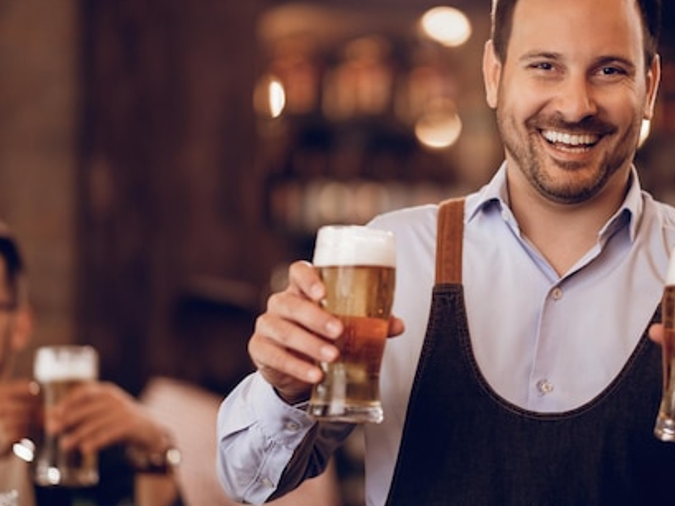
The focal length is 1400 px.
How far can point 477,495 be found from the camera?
1.99 m

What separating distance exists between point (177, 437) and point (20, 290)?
100cm

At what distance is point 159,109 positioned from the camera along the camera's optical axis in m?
5.26

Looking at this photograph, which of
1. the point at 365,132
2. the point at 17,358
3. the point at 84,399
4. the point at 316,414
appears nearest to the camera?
the point at 316,414

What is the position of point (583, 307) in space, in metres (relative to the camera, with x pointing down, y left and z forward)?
(0.08, -0.37, 2.08)

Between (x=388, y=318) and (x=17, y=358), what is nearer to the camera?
(x=388, y=318)

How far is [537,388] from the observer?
6.67 feet

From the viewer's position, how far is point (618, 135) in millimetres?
2004

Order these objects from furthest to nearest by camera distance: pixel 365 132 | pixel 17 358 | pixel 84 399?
pixel 365 132 > pixel 17 358 > pixel 84 399

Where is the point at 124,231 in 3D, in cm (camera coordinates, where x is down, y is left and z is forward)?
(-8, 79, 524)

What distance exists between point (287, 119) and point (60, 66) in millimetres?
1059

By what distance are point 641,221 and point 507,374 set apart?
323 mm

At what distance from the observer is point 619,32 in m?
2.01

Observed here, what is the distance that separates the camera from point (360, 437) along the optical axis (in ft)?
17.7

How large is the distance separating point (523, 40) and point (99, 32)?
343cm

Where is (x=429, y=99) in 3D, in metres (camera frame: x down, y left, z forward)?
(-0.66, -0.40, 6.07)

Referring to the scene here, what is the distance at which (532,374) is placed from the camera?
6.71ft

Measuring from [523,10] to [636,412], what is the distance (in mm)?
609

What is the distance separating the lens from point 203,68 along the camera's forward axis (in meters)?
5.30

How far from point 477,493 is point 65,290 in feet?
11.3

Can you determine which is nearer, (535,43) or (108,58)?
(535,43)

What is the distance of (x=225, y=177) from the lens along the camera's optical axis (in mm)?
5327

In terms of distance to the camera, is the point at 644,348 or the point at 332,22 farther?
the point at 332,22
